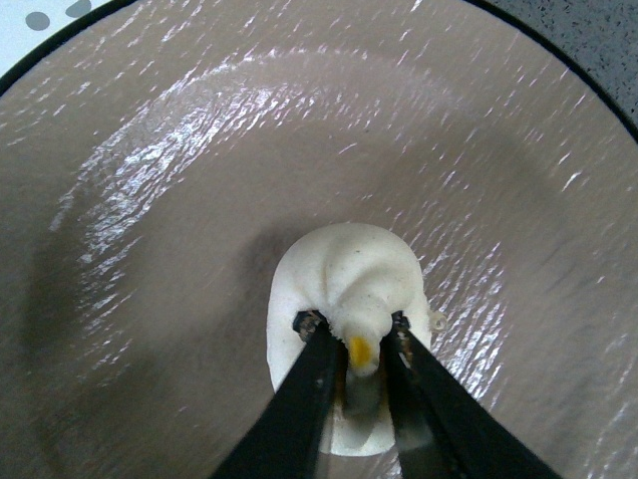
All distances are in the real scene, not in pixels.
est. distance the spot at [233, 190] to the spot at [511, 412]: 10.8 cm
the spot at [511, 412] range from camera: 11.9 cm
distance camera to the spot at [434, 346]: 12.3 cm
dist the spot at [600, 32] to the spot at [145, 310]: 23.6 cm
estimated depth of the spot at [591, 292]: 12.1 cm
